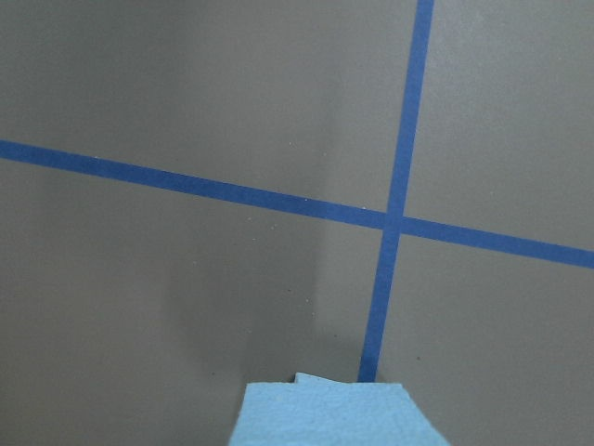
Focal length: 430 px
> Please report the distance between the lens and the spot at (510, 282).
25.1 centimeters
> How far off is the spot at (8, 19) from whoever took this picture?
24.4 centimeters
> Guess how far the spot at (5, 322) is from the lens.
23.7 centimeters
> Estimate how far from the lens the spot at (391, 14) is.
25.5 centimeters
